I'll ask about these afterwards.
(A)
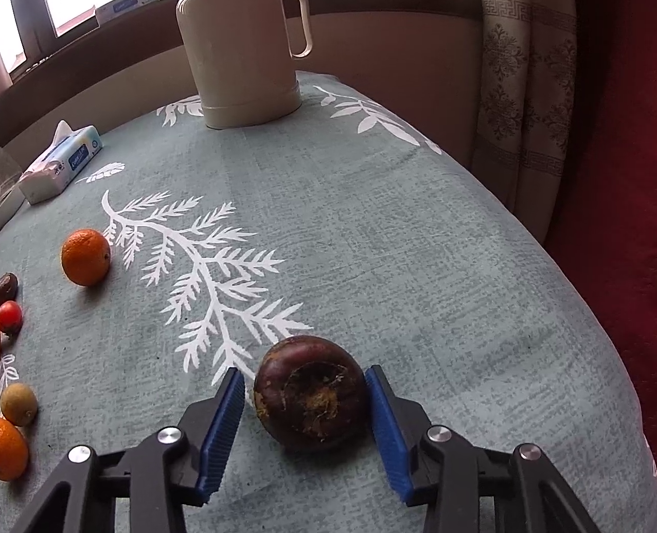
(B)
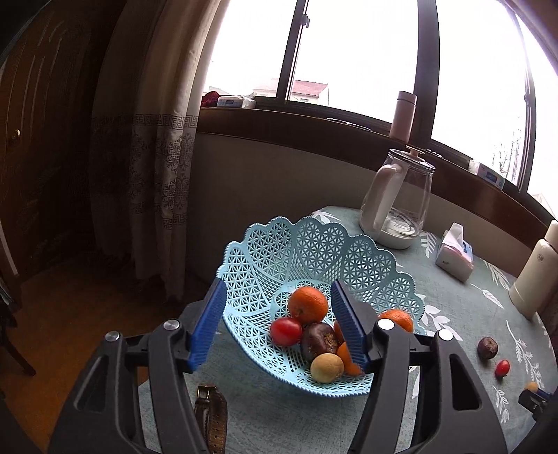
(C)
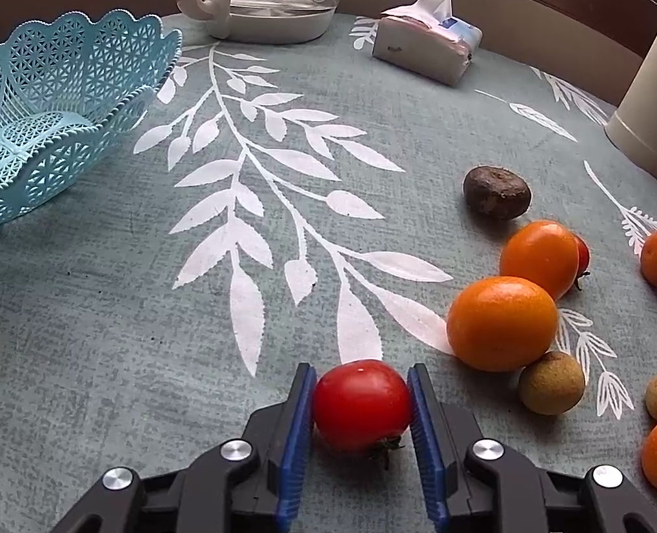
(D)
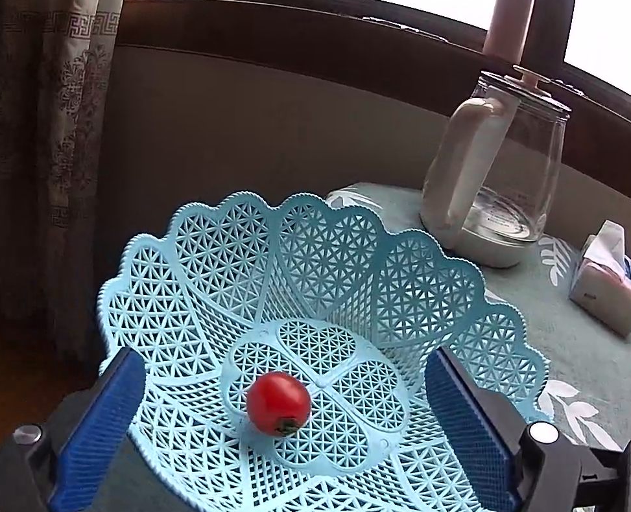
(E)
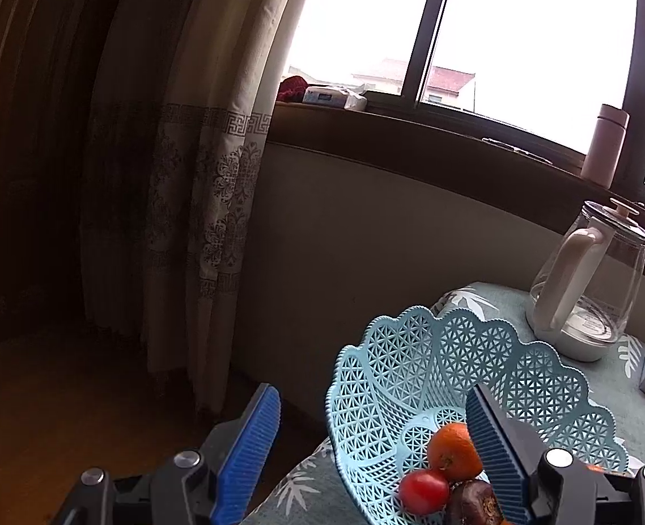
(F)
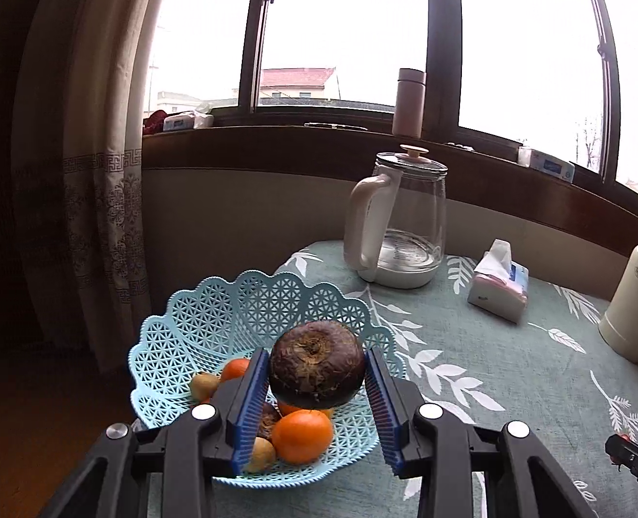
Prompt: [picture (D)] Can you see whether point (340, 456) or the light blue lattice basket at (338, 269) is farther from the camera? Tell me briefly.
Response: Looks like the light blue lattice basket at (338, 269).

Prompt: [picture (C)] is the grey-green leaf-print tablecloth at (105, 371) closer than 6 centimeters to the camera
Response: No

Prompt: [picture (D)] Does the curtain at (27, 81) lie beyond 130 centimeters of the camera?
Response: No

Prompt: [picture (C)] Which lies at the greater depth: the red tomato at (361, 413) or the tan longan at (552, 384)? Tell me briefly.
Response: the tan longan

